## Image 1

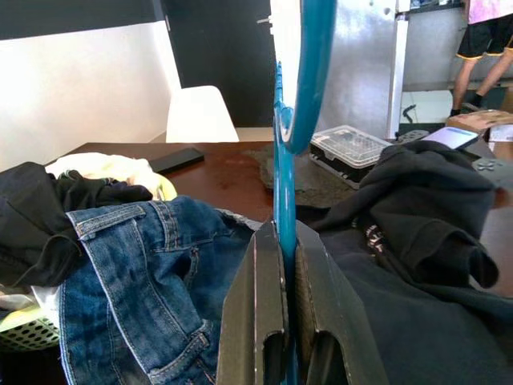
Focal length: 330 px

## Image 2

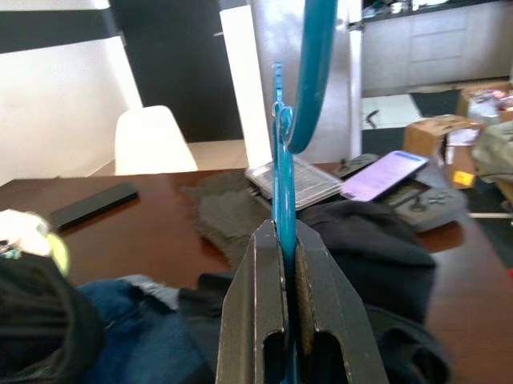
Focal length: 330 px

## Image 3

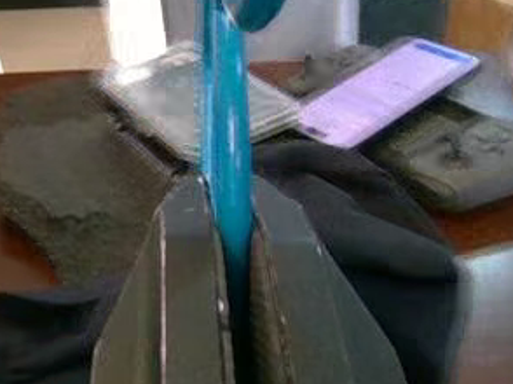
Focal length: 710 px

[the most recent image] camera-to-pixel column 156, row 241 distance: 8.6 centimetres.
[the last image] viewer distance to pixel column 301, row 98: 56.1 centimetres.
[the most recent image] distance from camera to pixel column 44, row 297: 34.0 centimetres.
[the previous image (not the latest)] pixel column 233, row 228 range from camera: 49.4 centimetres.
